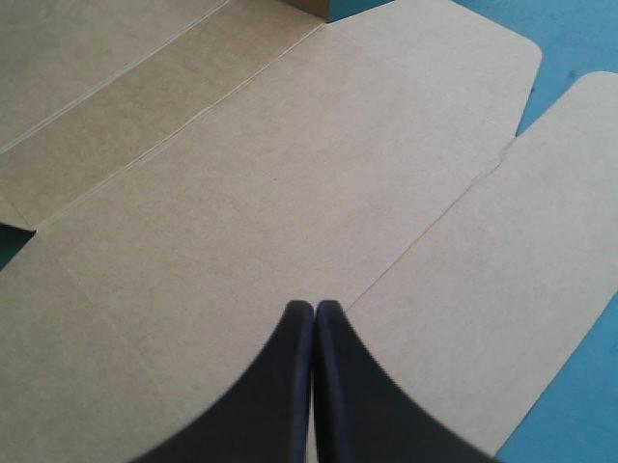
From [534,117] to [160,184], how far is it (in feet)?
0.902

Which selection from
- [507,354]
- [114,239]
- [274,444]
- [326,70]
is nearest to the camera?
[274,444]

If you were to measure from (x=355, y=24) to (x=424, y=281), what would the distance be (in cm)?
25.8

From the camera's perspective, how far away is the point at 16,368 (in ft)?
0.856

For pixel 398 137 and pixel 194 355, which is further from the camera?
pixel 398 137

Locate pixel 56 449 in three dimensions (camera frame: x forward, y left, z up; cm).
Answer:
(23.7, 12.4, -11.9)

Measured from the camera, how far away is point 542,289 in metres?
0.274

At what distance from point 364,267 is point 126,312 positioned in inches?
5.56

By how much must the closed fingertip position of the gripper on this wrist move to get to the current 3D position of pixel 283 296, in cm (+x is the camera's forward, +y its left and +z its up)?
(15.6, 1.6, -1.9)

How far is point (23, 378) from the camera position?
0.845ft

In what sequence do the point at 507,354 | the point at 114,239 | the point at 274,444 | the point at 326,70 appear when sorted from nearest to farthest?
the point at 274,444 < the point at 507,354 < the point at 114,239 < the point at 326,70

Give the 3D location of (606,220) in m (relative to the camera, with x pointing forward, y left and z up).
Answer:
(0.299, -0.185, -0.007)

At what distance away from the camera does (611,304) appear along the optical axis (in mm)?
267

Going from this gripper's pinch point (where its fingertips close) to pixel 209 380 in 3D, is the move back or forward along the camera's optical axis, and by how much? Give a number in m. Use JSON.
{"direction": "forward", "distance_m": 0.130}

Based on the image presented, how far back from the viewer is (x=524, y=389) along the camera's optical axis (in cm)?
24.4

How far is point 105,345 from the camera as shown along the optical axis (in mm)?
266

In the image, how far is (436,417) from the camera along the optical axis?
9.36 inches

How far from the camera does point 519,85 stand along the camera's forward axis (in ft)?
1.233

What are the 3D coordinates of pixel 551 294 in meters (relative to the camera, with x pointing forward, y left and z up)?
(0.272, -0.138, -0.048)

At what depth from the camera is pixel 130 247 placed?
303mm

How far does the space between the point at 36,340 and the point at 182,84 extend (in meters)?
0.221

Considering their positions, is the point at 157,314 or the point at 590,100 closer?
the point at 157,314

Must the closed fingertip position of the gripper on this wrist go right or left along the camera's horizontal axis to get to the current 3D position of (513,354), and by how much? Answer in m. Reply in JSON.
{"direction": "right", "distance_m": 0.107}

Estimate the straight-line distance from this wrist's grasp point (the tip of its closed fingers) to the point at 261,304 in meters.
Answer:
0.158

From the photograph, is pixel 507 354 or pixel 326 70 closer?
pixel 507 354

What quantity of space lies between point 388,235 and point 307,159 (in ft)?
0.273

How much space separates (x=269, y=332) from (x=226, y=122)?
0.563 feet
